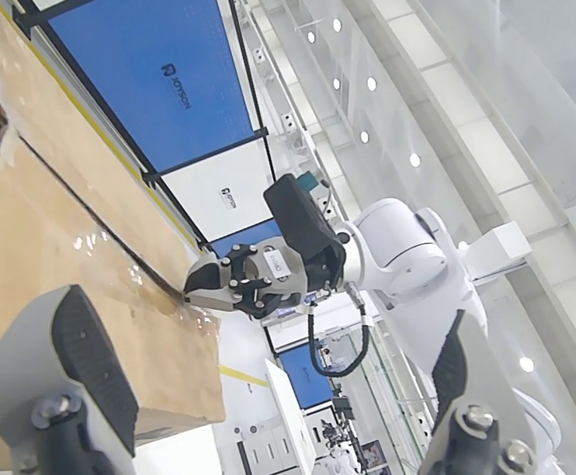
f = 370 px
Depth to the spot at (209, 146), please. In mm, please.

Approximately 3270 millimetres.

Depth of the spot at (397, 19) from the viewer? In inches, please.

Approximately 245 inches.

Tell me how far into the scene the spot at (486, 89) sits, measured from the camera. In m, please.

Approximately 5.88 metres.

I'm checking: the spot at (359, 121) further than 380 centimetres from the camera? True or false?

True.

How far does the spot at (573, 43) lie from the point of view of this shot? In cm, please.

Approximately 448 centimetres.

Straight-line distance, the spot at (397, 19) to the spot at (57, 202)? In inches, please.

Approximately 279 inches.

